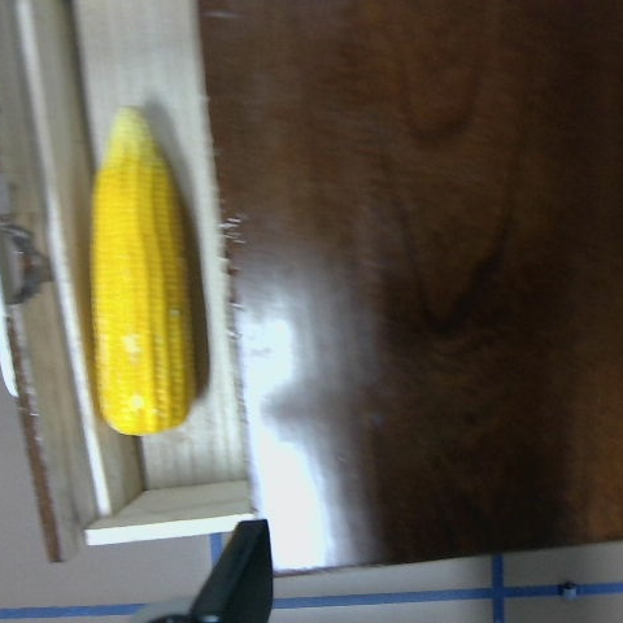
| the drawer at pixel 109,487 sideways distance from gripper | 20.8cm left |
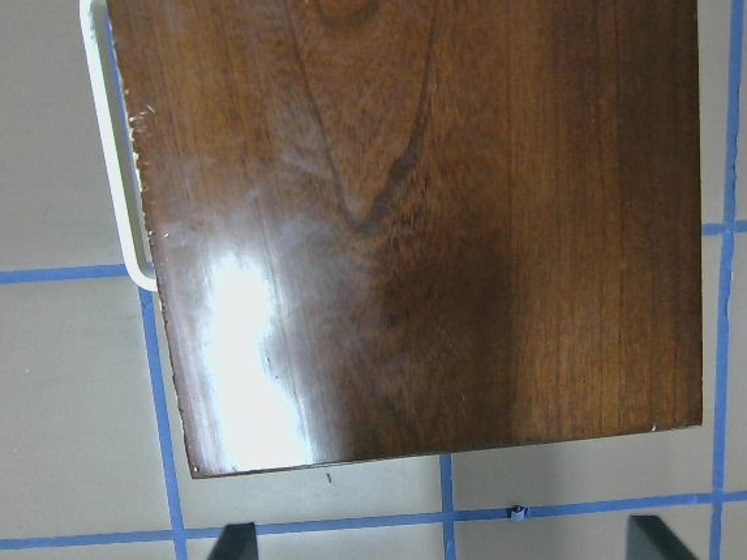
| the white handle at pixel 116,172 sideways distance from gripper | 16.5cm left |
